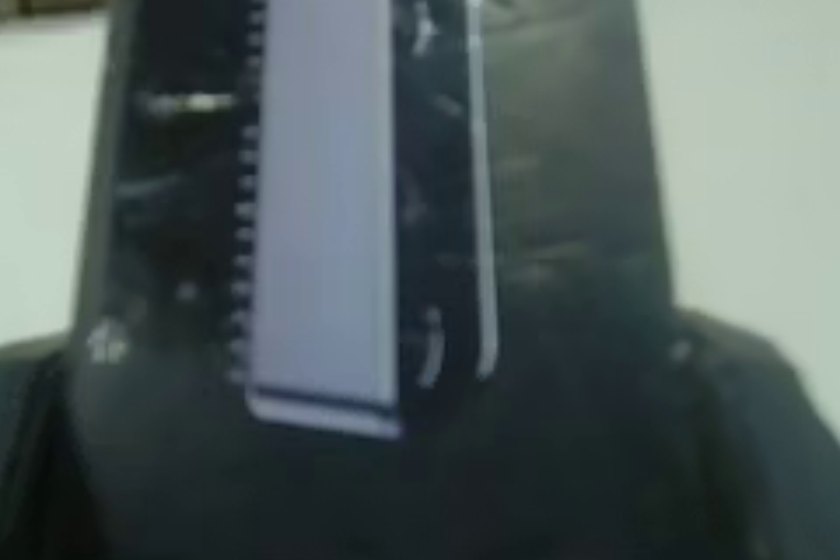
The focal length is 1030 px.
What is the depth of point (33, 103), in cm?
55.2
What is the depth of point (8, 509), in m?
0.08
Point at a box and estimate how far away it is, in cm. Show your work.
Location: (383, 337)
Edges: (98, 136), (648, 128)
Apparent size = sqrt((648 - 98)^2 + (136 - 128)^2) = 550 px
True size ≈ 5.3 cm
Depth = focal length * true size / apparent size = 1030 * 5.3 / 550 = 9.9 cm
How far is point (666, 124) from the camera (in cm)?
53.8
